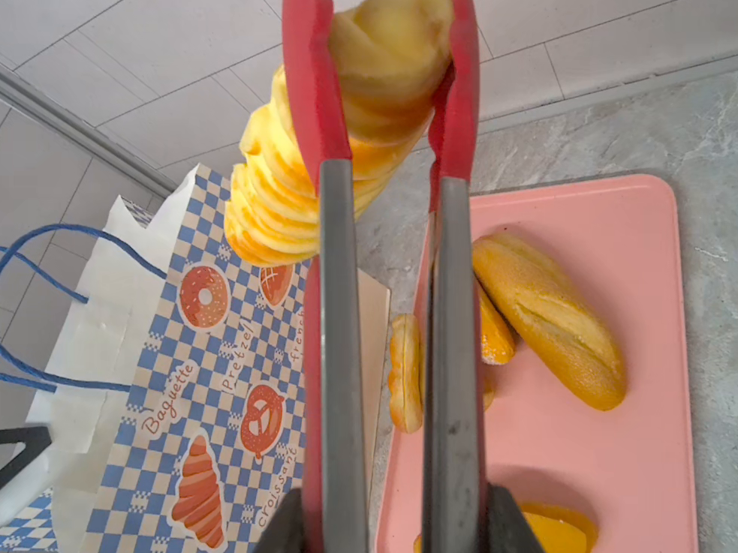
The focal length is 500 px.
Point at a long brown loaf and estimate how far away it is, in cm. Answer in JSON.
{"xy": [534, 295], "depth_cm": 45.8}
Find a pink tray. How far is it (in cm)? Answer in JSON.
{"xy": [604, 464], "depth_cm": 41.7}
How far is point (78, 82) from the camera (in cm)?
76.0
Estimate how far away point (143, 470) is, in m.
0.331
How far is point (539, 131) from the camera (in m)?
0.607
